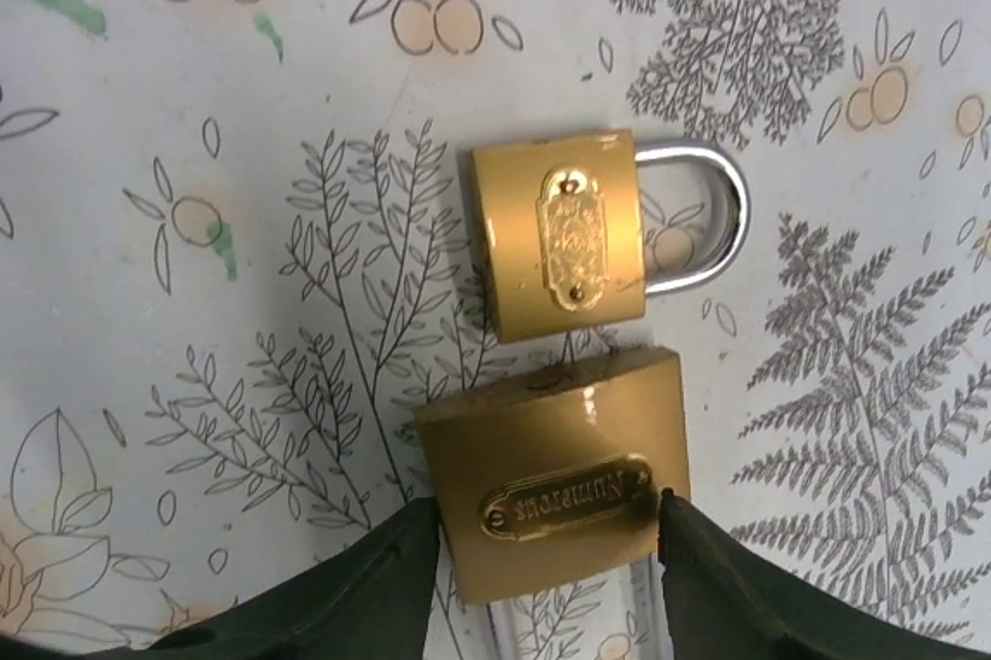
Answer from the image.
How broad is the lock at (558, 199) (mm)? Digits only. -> 35
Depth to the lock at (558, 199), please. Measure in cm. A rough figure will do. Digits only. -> 12
